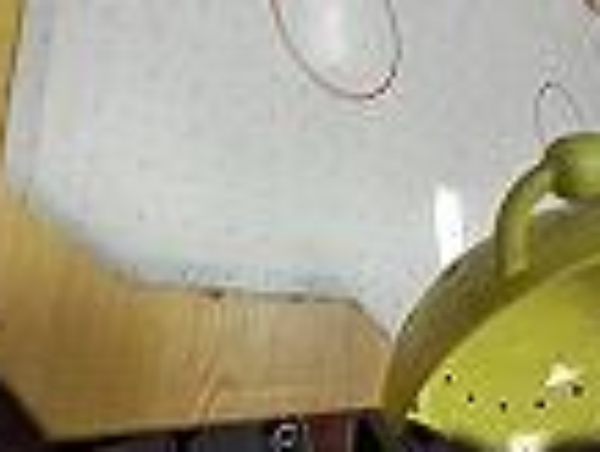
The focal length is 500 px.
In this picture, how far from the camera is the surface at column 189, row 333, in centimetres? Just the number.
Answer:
24.2
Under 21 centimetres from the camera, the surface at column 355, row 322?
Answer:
no
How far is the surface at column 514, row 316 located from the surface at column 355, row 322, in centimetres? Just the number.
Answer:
17.1
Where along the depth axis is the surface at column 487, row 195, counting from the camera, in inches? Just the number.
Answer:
17.8
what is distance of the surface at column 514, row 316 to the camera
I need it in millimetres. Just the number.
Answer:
156
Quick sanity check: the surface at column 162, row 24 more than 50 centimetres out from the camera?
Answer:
no
